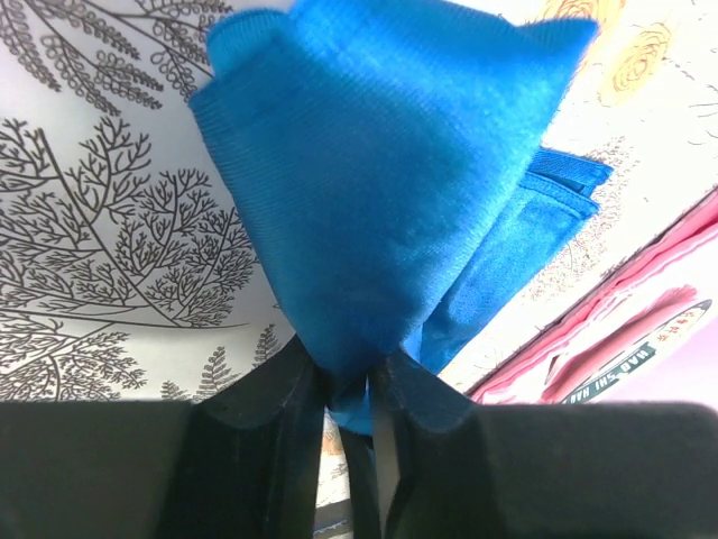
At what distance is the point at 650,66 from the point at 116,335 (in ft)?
0.606

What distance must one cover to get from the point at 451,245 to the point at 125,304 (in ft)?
0.271

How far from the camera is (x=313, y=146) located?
83mm

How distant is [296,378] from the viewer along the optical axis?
9.0 cm

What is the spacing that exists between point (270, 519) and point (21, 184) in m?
0.072

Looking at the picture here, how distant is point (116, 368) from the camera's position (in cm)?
12.7

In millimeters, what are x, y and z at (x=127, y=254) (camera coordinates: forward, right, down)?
(101, -51, -4)

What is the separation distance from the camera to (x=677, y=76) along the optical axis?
156 mm

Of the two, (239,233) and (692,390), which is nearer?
(239,233)

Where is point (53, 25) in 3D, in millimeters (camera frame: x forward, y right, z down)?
(65, -45, -37)

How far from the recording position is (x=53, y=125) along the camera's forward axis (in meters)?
0.075

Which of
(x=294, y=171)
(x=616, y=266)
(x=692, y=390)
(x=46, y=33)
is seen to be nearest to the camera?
(x=46, y=33)

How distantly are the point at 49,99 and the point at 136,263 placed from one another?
0.041m

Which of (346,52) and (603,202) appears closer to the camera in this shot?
(346,52)

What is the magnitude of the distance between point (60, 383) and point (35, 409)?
10.6 cm

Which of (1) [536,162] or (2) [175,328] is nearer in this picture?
(2) [175,328]

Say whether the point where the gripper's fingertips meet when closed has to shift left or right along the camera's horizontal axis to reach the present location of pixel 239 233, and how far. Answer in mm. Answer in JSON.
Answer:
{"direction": "left", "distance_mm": 27}

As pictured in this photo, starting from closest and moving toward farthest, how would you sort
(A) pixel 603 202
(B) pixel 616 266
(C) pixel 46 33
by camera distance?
(C) pixel 46 33
(A) pixel 603 202
(B) pixel 616 266

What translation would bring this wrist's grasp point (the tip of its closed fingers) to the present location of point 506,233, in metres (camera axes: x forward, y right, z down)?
(0.022, 0.062, -0.034)

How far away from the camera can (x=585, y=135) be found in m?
0.155

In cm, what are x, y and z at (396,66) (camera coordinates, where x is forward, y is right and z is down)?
(7.9, 0.8, -3.7)

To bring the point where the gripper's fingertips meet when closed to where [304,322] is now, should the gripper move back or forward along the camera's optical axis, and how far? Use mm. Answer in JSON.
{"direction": "back", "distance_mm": 42}

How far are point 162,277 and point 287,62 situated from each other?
0.063m

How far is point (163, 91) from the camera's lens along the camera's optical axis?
7.9cm

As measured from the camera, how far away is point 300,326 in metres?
0.108

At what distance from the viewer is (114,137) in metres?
0.081

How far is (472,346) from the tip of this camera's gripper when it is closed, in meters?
0.138
